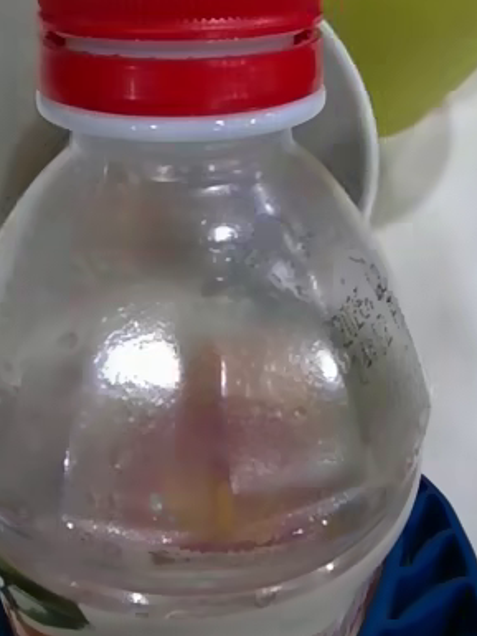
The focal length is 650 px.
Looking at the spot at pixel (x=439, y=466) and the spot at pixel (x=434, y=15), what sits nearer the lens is the spot at pixel (x=434, y=15).
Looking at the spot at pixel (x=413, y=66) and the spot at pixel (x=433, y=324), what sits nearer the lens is the spot at pixel (x=413, y=66).
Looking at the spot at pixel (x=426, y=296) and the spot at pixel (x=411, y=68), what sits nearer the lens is the spot at pixel (x=411, y=68).
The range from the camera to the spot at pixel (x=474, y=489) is 489mm.
